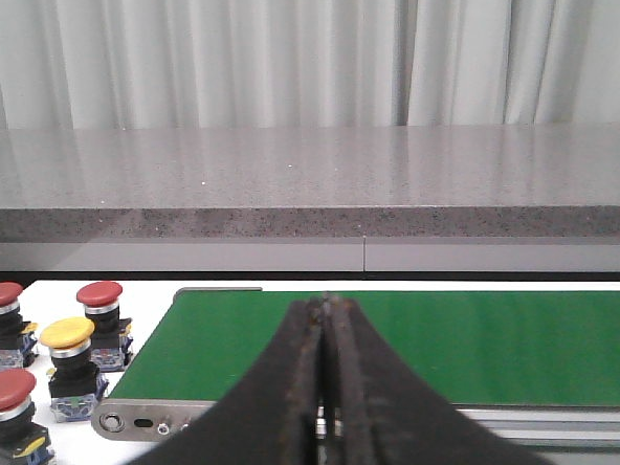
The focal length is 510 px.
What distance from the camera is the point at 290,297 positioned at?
44.8 cm

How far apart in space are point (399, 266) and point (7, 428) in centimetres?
43.0

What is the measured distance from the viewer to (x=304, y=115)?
1.17 m

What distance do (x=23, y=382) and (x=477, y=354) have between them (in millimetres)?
298

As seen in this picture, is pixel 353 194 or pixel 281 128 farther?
pixel 281 128

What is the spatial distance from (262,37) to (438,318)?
85.7cm

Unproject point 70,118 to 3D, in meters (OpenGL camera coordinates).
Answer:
(-0.537, 0.256, -1.173)

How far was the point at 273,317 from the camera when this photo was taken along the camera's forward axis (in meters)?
0.42

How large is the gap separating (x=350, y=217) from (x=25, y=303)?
0.39 metres

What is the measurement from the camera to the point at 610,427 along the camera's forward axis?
30.7cm

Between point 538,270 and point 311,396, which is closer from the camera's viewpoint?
point 311,396

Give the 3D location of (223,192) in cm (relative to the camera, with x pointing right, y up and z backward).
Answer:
(-11.3, 5.3, -67.7)

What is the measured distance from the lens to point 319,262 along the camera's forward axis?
2.092 feet

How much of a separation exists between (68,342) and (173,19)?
2.994ft

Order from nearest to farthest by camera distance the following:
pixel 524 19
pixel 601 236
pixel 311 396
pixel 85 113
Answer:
pixel 311 396 → pixel 601 236 → pixel 524 19 → pixel 85 113

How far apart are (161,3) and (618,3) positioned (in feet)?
3.08

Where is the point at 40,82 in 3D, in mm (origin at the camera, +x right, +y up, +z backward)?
(-588, 328, -1139)

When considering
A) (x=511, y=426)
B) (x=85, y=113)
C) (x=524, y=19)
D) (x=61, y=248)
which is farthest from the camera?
(x=85, y=113)

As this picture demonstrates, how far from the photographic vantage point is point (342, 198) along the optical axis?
0.64 metres

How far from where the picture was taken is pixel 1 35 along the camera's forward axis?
1.08 metres

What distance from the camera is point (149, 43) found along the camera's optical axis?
1.12 m

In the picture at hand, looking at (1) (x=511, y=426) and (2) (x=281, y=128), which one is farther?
(2) (x=281, y=128)

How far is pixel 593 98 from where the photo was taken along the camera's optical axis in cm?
111.1
